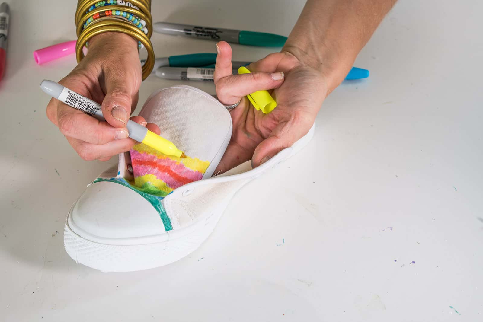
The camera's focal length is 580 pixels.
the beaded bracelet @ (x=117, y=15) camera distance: 20.9 inches
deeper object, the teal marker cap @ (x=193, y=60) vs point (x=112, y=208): The teal marker cap @ (x=193, y=60)
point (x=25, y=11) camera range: 27.4 inches
